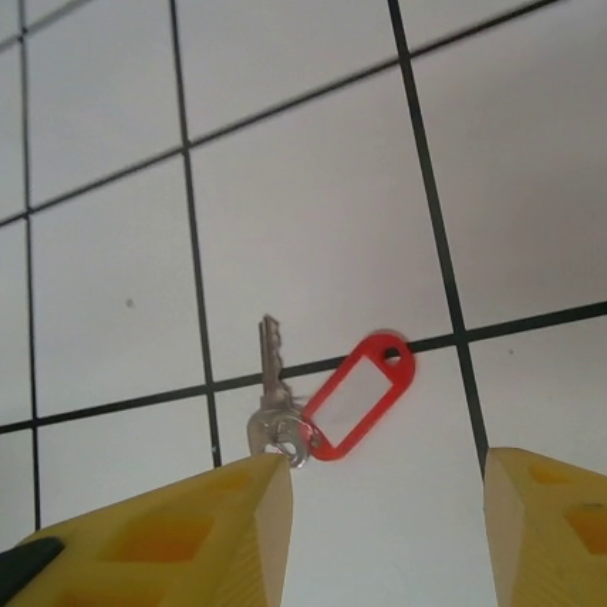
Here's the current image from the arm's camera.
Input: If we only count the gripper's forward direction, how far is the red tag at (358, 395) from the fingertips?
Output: 82mm
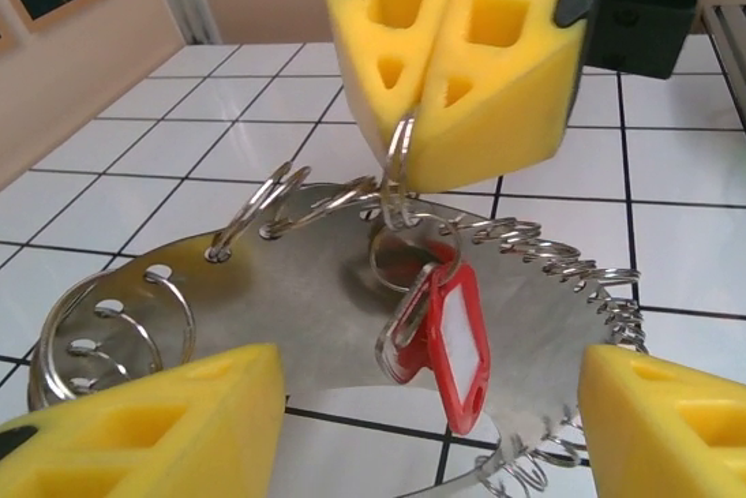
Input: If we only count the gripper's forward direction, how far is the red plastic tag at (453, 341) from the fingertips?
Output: 20mm
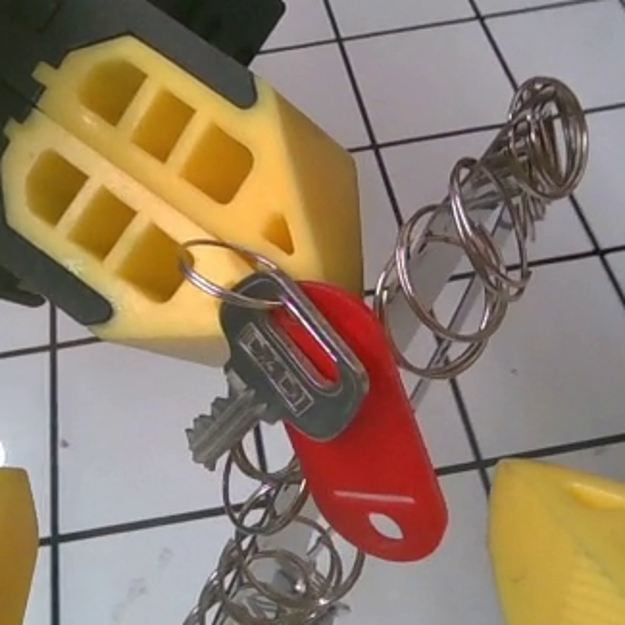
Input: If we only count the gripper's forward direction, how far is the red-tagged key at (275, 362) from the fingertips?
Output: 21mm
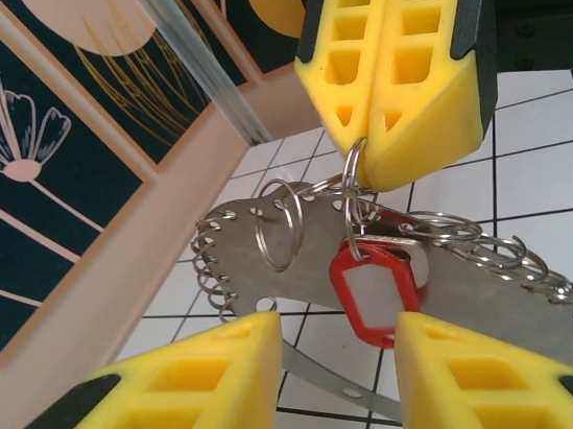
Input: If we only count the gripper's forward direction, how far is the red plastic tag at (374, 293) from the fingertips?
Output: 25mm
